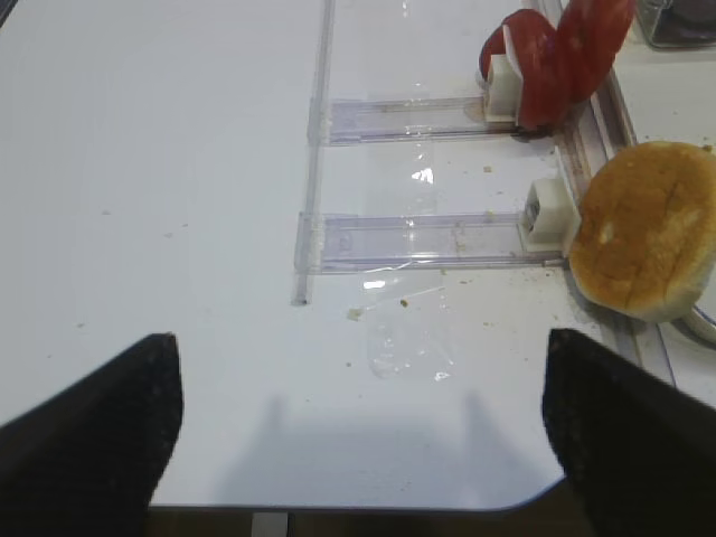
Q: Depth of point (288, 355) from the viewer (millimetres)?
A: 287 millimetres, roughly.
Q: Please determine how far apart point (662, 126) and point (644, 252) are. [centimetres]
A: approx 13.4 centimetres
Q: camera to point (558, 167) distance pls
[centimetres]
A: Close to 34.4 centimetres.
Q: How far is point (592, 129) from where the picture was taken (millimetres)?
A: 351 millimetres.
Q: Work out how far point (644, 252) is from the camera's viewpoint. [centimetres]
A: Approximately 24.4 centimetres.
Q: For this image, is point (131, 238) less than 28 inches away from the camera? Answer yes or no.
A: Yes.
